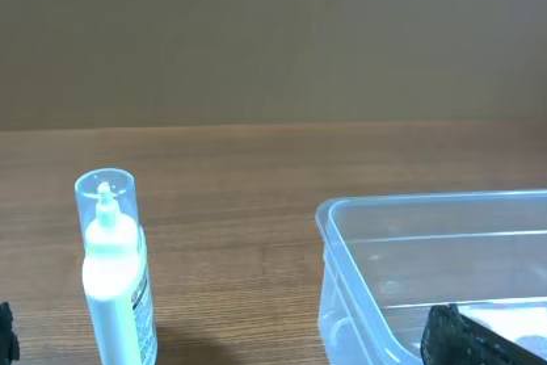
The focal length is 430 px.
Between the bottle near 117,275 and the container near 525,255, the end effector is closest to the bottle.
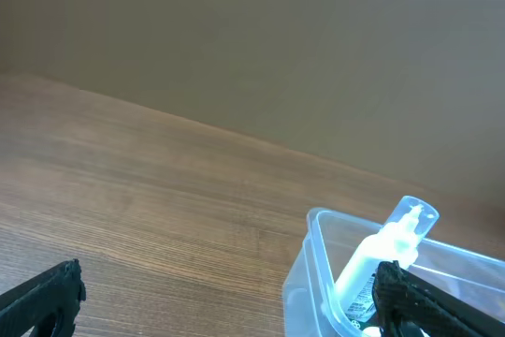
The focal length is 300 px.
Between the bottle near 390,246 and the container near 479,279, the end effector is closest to the bottle.
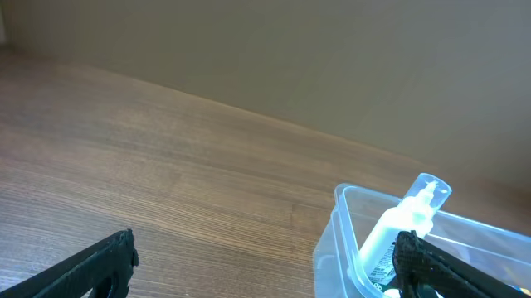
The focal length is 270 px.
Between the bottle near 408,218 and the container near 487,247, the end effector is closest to the bottle.
